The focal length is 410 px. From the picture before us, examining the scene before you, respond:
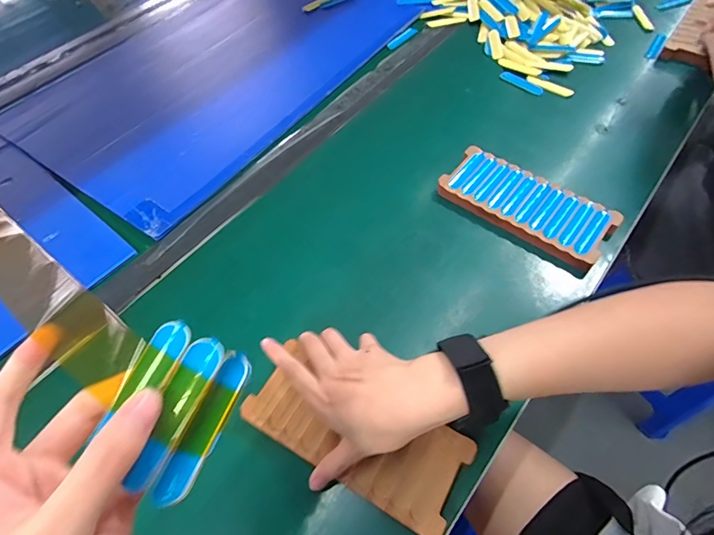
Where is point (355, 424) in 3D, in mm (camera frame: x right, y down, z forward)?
(-1, 103, 264)

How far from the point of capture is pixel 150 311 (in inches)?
15.63

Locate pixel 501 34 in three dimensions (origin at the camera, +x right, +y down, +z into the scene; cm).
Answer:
(21.5, -34.8, 61.2)

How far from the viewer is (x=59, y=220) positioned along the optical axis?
47.8 centimetres

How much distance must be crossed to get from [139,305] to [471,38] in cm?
59.3

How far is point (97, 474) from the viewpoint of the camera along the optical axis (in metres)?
0.14

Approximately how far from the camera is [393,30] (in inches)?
26.07

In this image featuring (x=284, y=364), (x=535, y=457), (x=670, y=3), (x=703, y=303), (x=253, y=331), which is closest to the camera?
(x=703, y=303)

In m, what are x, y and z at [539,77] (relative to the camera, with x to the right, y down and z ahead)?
(0.250, -0.261, 0.561)

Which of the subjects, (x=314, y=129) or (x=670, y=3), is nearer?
(x=314, y=129)

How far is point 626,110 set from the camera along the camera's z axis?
51.5cm

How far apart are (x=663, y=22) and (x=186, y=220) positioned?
73.3 cm

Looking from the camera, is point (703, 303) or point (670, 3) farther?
point (670, 3)

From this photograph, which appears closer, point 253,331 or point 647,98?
point 253,331

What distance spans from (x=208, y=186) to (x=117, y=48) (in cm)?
39.5

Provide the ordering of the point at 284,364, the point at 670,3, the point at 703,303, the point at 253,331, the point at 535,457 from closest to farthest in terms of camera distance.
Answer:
the point at 703,303, the point at 284,364, the point at 253,331, the point at 535,457, the point at 670,3

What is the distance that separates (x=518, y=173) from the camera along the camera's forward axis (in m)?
0.45

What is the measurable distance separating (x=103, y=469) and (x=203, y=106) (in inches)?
22.27

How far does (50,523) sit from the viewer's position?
4.97 inches

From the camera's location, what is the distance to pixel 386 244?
1.400ft

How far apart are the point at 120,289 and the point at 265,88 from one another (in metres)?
0.35

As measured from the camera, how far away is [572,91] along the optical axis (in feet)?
1.76

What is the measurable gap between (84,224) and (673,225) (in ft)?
2.60
